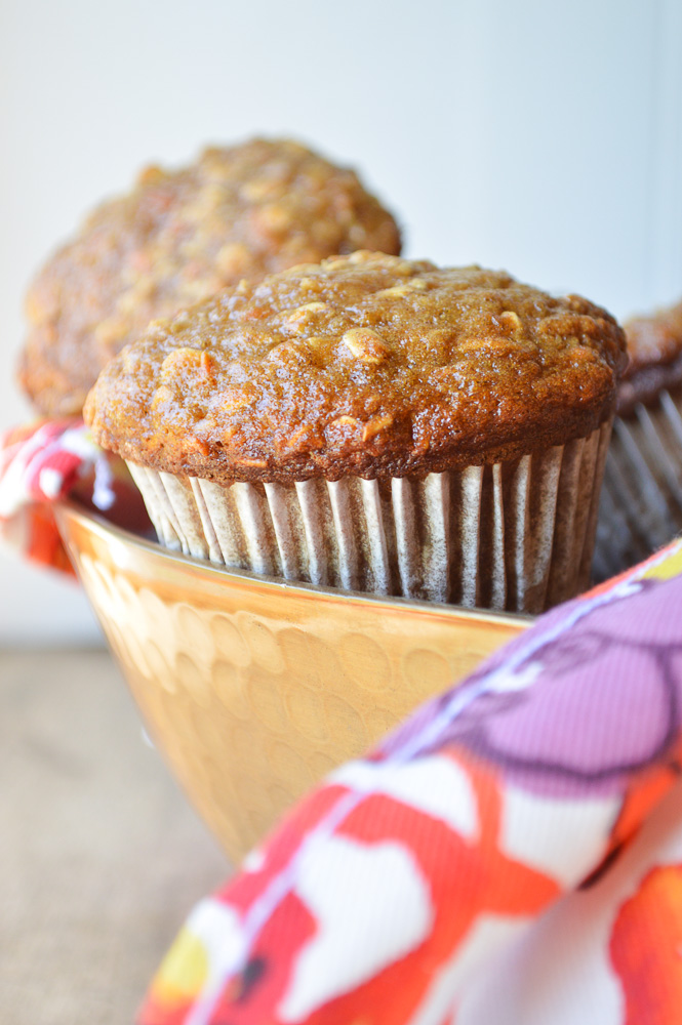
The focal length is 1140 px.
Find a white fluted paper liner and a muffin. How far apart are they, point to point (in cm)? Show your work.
White fluted paper liner: at (404, 526), depth ≈ 16.1 cm
Muffin: at (376, 428), depth ≈ 14.8 cm
Difference in the image plane ≈ 1.4 cm
Depth difference = 16.1 - 14.8 = 1.3 cm
Total distance = √(difference in the image plane² + depth difference²) = √(1.4² + 1.3²) = 1.9 cm
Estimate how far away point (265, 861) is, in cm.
10.3
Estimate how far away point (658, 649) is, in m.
0.111
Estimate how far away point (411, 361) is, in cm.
15.5
